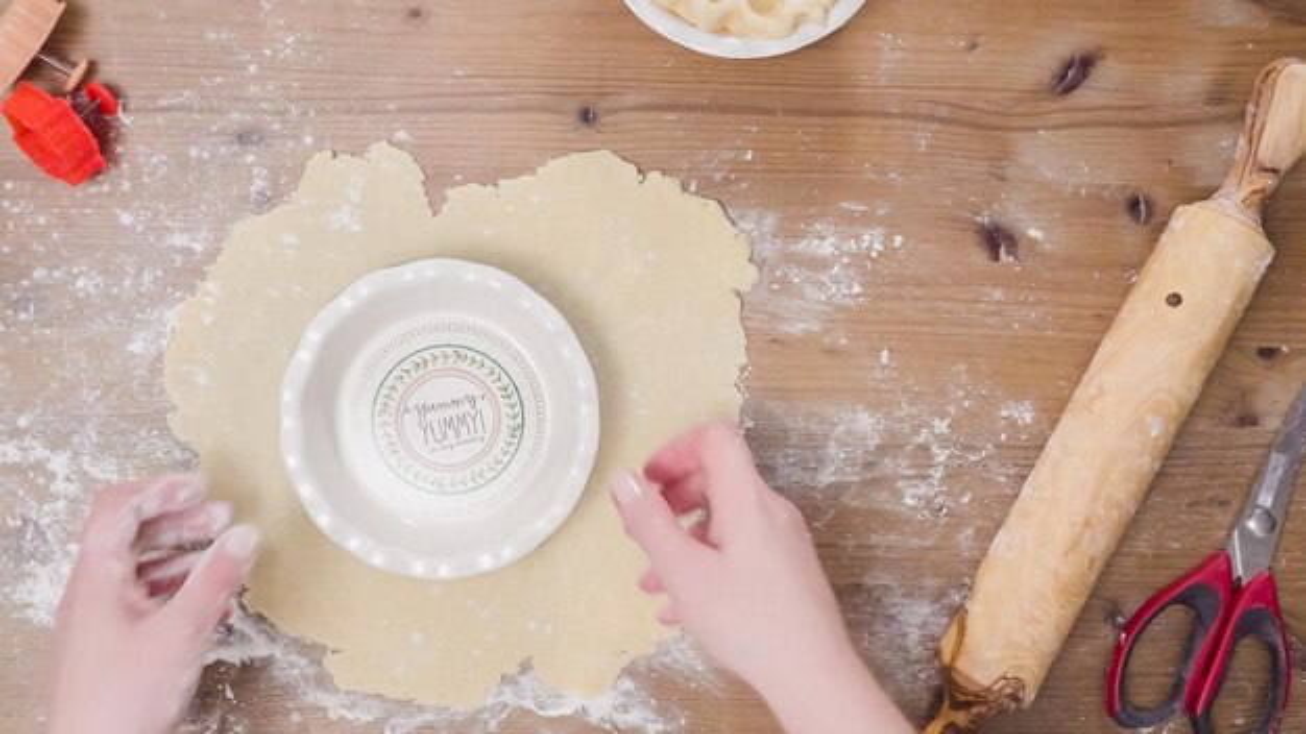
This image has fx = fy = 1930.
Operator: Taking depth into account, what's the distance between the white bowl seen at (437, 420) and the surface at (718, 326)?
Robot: Taking depth into account, the white bowl seen at (437, 420) and the surface at (718, 326) are 5.9 inches apart.
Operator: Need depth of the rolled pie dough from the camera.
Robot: Relative to the camera, the rolled pie dough sits at a depth of 38.2 inches.
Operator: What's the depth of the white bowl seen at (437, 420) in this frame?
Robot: The white bowl seen at (437, 420) sits 38.1 inches from the camera.
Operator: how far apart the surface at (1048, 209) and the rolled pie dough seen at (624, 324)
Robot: The rolled pie dough seen at (624, 324) lies at a distance from the surface at (1048, 209) of about 8.8 inches.
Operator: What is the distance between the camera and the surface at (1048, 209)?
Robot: The picture puts the surface at (1048, 209) at a depth of 38.6 inches.
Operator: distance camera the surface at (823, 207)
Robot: By my estimate, the surface at (823, 207) is 38.4 inches from the camera.
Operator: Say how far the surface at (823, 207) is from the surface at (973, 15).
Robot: Taking depth into account, the surface at (823, 207) and the surface at (973, 15) are 4.8 inches apart.
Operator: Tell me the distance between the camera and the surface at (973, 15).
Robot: The estimated depth of the surface at (973, 15) from the camera is 38.3 inches.
